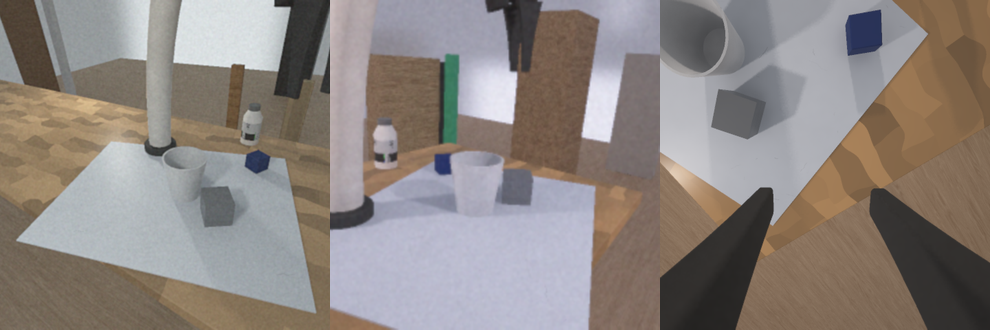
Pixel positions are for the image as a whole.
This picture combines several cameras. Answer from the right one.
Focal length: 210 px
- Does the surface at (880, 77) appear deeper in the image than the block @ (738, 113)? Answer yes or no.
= yes
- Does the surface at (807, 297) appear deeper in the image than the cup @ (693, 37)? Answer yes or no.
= yes
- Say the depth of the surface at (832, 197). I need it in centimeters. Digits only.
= 36
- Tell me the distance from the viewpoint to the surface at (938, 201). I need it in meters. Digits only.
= 1.26
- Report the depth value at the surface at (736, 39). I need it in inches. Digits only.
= 10
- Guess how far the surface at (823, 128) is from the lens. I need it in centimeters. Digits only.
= 33
